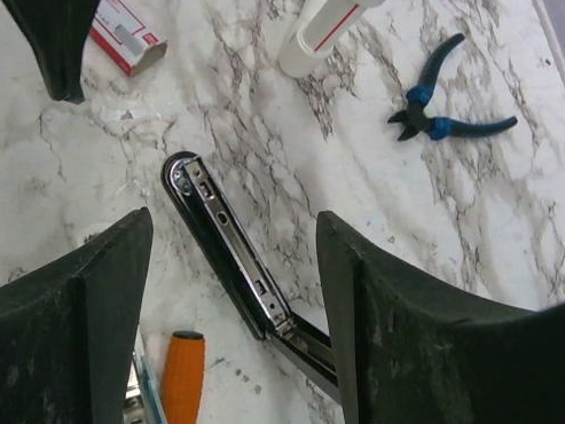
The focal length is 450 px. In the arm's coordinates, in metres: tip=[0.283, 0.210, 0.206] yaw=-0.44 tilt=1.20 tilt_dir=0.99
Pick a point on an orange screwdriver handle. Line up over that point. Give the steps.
Orange screwdriver handle: at (182, 383)
Spot straight below the gripper: (154, 268)
Offset right in the image ≈ 0.017 m
Offset up in the image ≈ -0.075 m
Image right, in the arm's axes = (cos(yaw), sin(yaw)) = (cos(-0.44), sin(-0.44)) = (0.905, -0.426)
Image up, in the arm's axes = (-sin(yaw), cos(yaw)) = (0.426, 0.905)
Move = offset right * image right + offset up * image up = 0.017 * (0.905, -0.426) + (-0.075) * (0.426, 0.905) = (-0.017, -0.075) m
Goal = tip + move = (0.283, 0.210) + (-0.017, -0.075) = (0.266, 0.135) m
Length of the move = sqrt((-0.017)^2 + (-0.075)^2) = 0.077 m
Lined up before the move (within 0.02 m)? 0.077 >= 0.02, so no
